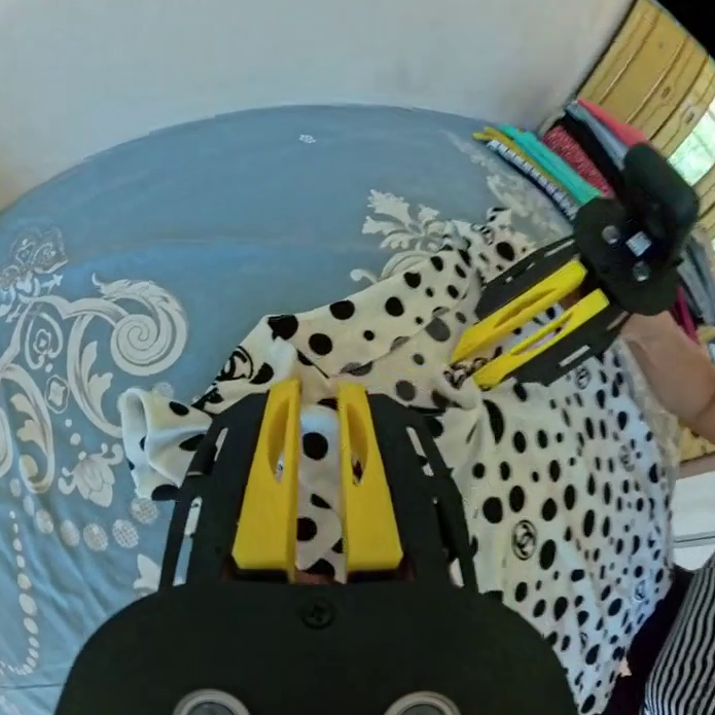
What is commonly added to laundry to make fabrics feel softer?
Fabric softener.
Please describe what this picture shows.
Two black grippers with yellow fingers are positioned over a white garment with black spots, which lies on a blue patterned bed cover.
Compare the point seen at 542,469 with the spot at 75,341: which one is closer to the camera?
the spot at 75,341
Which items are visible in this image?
A spotted garment, two grippers, a patterned blue cover, a stack of folded fabrics and part of a person's arm are visible.
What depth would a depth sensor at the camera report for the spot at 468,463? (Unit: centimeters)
roughly 26.4 cm
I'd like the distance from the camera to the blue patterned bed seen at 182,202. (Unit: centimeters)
roughly 29.2 cm
